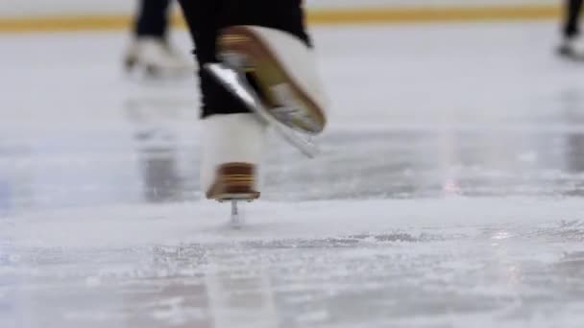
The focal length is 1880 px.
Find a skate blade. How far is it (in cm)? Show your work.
Position in the image: (260, 108)
Endpoints: (207, 63), (317, 153)
Span in the image = √((317 − 207)² + (153 − 63)²) = 142 px
Real span ≈ 22.2 cm
Distance = focal length × real span ÷ span in the image = 1880 × 22.2 ÷ 142 = 293.9 cm
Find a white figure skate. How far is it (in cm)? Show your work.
Position in the image: (274, 81)
Endpoints: (228, 28), (317, 152)
Span in the image = √((317 − 228)² + (152 − 28)²) = 153 px
Real span ≈ 23.7 cm
Distance = focal length × real span ÷ span in the image = 1880 × 23.7 ÷ 153 = 291.2 cm
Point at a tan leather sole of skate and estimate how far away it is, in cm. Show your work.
Position in the image: (272, 76)
Endpoints: (227, 28), (322, 130)
Span in the image = √((322 − 227)² + (130 − 28)²) = 139 px
Real span ≈ 21.5 cm
Distance = focal length × real span ÷ span in the image = 1880 × 21.5 ÷ 139 = 290.8 cm
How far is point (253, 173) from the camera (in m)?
2.965
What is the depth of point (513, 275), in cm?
268.0
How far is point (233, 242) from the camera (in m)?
2.967
